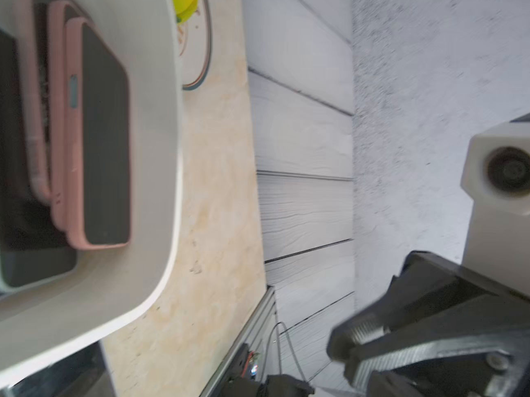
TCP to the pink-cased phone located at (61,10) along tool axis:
143 millimeters.
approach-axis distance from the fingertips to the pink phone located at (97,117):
141 millimeters.
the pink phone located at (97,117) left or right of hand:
Left.
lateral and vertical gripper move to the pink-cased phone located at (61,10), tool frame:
103 millimeters left, then 121 millimeters up.
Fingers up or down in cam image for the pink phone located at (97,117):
Up.
